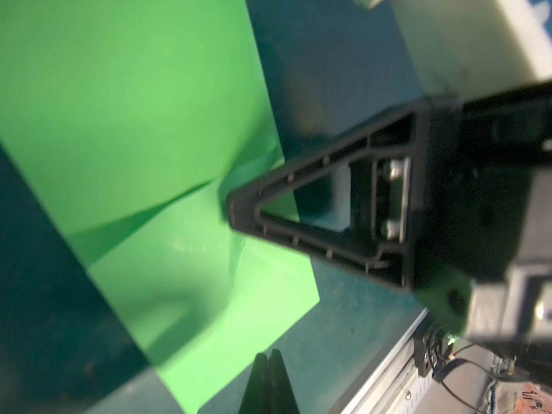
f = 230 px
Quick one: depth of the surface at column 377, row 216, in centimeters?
9.4 centimeters

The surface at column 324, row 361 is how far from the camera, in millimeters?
172 millimeters

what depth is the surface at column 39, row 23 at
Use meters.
0.068 meters

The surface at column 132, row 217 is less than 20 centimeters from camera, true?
yep

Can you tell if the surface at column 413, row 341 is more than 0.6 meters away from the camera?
nope

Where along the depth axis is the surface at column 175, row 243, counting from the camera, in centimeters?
9.8 centimeters

